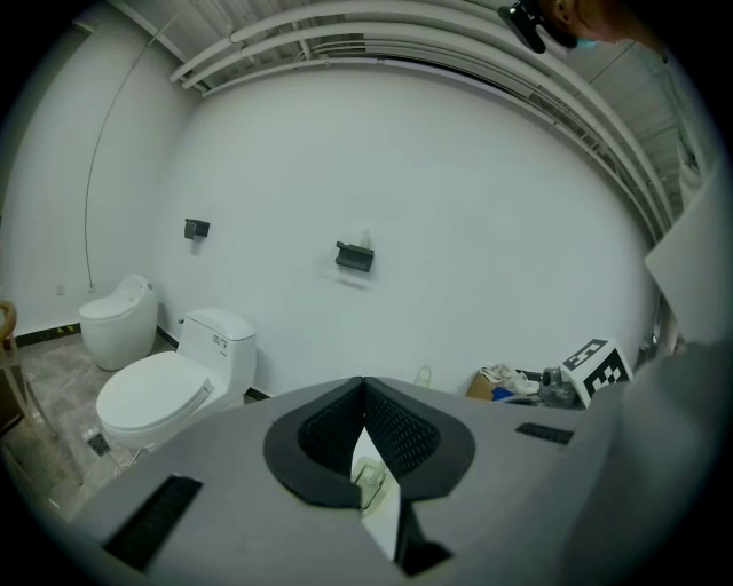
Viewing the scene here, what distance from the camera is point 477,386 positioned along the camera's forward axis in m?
0.75

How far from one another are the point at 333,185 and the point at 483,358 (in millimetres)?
1202

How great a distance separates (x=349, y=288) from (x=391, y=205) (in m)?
0.45

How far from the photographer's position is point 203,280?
920mm

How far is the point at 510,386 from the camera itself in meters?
0.65

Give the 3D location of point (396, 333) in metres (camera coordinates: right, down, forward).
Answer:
(0.159, 0.193, 0.830)

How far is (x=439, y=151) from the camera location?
70.3 cm

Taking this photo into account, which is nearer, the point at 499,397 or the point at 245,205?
the point at 499,397

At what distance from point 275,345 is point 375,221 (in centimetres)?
85.9

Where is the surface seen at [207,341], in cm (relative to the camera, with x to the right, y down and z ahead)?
(-71.0, 21.4, 61.1)

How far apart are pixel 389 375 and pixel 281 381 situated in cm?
65.8

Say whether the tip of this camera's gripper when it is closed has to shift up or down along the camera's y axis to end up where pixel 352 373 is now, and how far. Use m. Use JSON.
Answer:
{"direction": "down", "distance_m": 0.371}

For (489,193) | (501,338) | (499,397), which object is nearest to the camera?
(499,397)

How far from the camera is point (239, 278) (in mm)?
886

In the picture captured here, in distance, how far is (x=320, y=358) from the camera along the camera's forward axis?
0.89 metres

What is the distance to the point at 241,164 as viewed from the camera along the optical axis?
80.8 centimetres

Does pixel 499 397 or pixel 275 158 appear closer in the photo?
pixel 499 397

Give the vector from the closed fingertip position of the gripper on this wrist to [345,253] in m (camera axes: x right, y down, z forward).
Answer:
(-0.097, -0.244, 0.674)

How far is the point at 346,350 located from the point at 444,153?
1154 mm

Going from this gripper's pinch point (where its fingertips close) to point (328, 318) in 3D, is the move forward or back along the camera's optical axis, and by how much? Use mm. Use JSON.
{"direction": "forward", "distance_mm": 747}

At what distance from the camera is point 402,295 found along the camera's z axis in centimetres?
80.8

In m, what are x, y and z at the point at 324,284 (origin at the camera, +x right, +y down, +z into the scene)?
(-0.197, -0.050, 0.839)

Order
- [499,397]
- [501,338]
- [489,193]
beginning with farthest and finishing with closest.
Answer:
[501,338] > [489,193] > [499,397]

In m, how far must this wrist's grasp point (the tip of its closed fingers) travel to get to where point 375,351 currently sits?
0.78

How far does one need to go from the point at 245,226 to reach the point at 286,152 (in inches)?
19.22

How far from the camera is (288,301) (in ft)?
2.85
